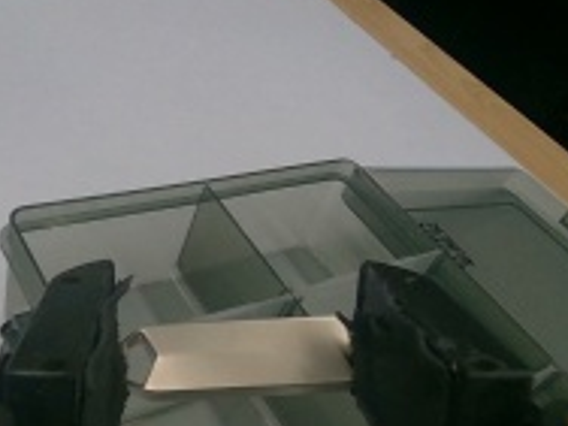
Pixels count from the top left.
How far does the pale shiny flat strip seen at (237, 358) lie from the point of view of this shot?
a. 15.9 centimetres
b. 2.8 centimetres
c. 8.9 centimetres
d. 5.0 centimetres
c. 8.9 centimetres

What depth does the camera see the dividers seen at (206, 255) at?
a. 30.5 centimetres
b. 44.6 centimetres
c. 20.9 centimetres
c. 20.9 centimetres

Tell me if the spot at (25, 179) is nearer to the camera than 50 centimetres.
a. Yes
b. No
a. Yes

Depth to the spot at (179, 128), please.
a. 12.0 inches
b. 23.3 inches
a. 12.0 inches

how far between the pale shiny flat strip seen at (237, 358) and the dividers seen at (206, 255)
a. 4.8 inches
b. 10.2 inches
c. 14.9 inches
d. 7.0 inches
a. 4.8 inches

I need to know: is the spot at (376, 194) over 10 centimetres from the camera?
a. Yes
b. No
a. Yes

